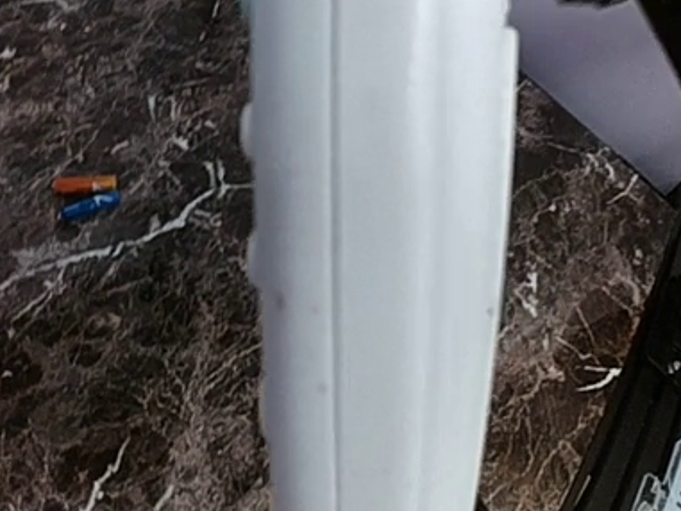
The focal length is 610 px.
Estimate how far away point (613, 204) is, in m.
0.605
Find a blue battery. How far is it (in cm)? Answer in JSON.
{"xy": [81, 209], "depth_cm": 36.7}
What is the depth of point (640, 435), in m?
0.429
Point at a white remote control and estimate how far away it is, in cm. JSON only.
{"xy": [383, 43], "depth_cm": 3.9}
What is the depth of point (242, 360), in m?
0.358
